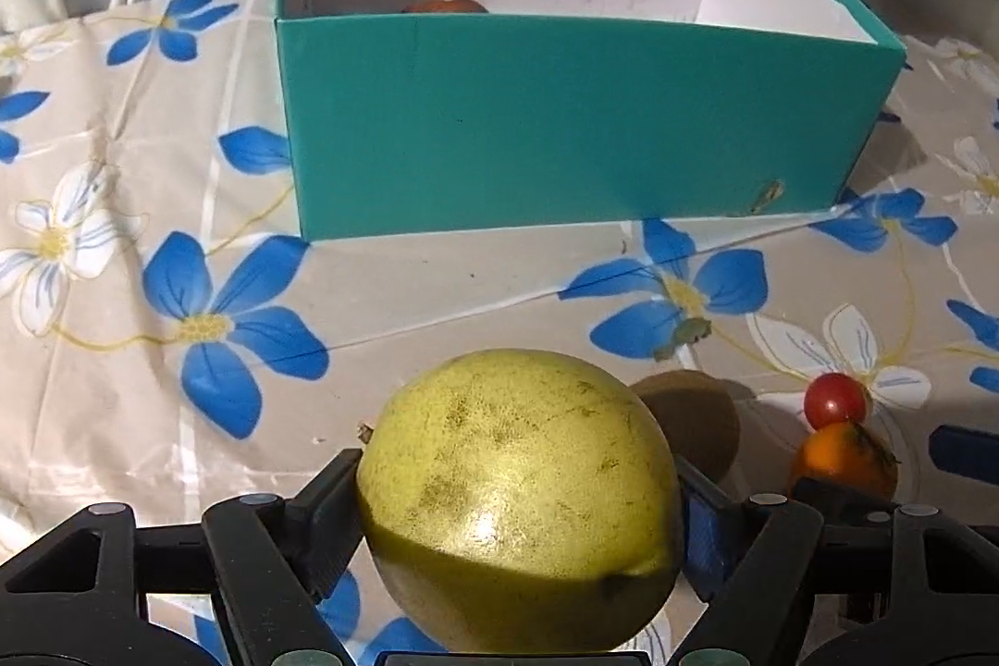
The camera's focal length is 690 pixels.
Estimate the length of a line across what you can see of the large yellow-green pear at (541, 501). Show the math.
Real size ≈ 5.5 cm
Edge pixels: (359, 505), (680, 498)
Size in the image = √((680 − 359)² + (505 − 498)²) = 321 px
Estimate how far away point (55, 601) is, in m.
0.063
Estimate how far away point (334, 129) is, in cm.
25.7
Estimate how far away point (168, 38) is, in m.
0.408
